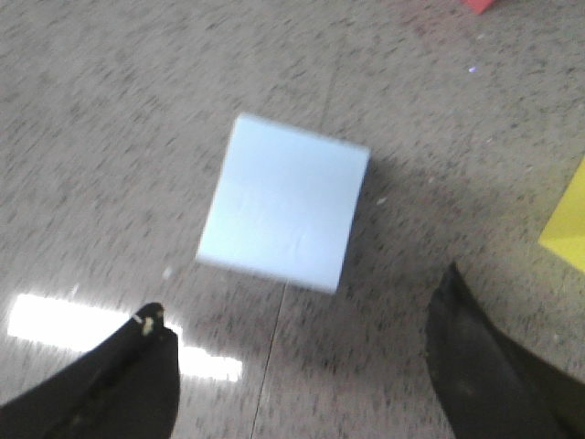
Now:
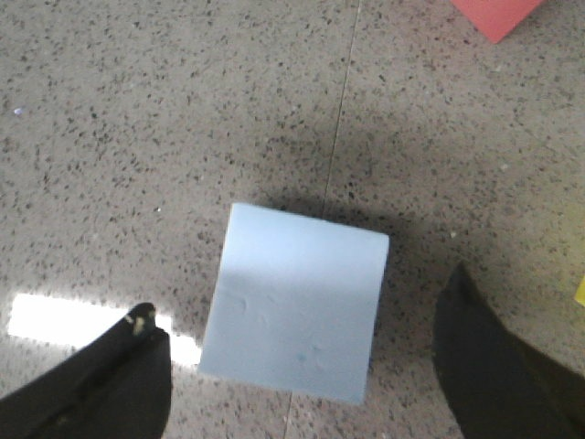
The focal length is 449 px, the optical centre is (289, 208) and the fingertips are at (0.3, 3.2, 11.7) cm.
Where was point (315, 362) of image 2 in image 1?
[298, 249]
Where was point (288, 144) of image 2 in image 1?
[288, 93]
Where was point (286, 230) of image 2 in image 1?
[281, 144]
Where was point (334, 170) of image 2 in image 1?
[327, 118]
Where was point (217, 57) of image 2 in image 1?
[233, 11]
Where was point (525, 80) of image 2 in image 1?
[503, 47]
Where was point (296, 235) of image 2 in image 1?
[289, 149]
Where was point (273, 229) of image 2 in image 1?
[270, 142]
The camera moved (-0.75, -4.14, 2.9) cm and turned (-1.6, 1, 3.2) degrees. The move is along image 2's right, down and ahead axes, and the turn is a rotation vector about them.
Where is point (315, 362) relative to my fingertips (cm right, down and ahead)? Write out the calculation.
Match in image 1: (298, 249)
Lens distortion: small
With the camera's turn undone = (298, 249) rotated by (1.6, -1, -3.2) degrees = (292, 236)
Shift in y = 236 - 362 = -126 px
Pixels from centre = 236 - 208 = 28 px
Depth = (focal length * move down - pixels from centre * move ahead) / shift = (449 * (-4.14) - 28 * 2.9) / (-126) = (-1858.86 - 81.2) / (-126) = -1940.06 / (-126) = 15.4 cm
Right of the camera = (x - centre x) * depth / focal length = (315 - 289) * 15.4 / 449 = 0.9 cm
Down from the camera = (y - centre y) * depth / focal length = (362 - 208) * 15.4 / 449 = 5.3 cm
Offset = (right, down, depth) - fingertips = (0.9, 5.3, 15.4) - (0.3, 3.2, 11.7) = (0.6, 2.1, 3.7) cm
Between the fingers? no
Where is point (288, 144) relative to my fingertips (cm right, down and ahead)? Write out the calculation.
Match in image 1: (288, 93)
Lens distortion: small
With the camera's turn undone = (288, 93) rotated by (1.6, -1, -3.2) degrees = (273, 80)
Shift in y = 80 - 144 = -64 px
Pixels from centre = 80 - 208 = -128 px
Depth = (focal length * move down - pixels from centre * move ahead) / shift = (449 * (-4.14) - (-128) * 2.9) / (-64) = (-1858.86 - (-371.2)) / (-64) = -1487.66 / (-64) = 23.2 cm
Right of the camera = (x - centre x) * depth / focal length = (288 - 289) * 23.2 / 449 = -0.1 cm
Down from the camera = (y - centre y) * depth / focal length = (144 - 208) * 23.2 / 449 = -3.3 cm
Offset = (right, down, depth) - fingertips = (-0.1, -3.3, 23.2) - (0.3, 3.2, 11.7) = (-0.4, -6.5, 11.5) cm
Between the fingers? no
